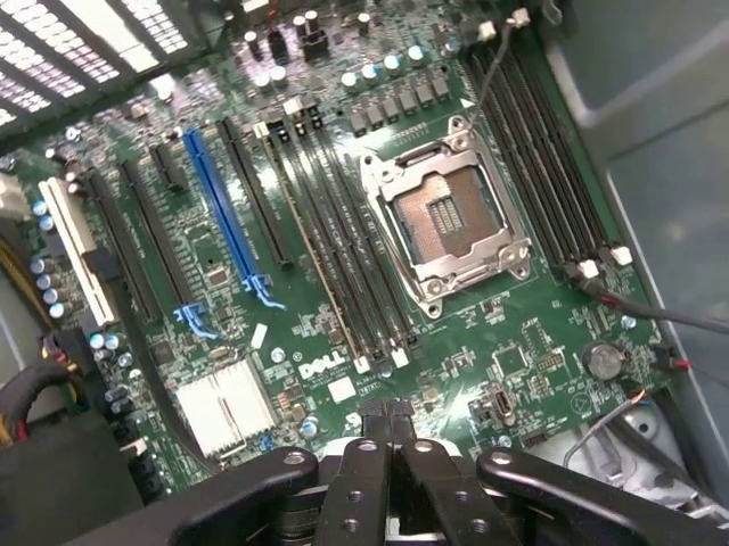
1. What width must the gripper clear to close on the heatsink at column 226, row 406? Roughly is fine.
It measures about 5 cm.
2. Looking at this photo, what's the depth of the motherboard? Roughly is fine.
The depth is 25 cm.
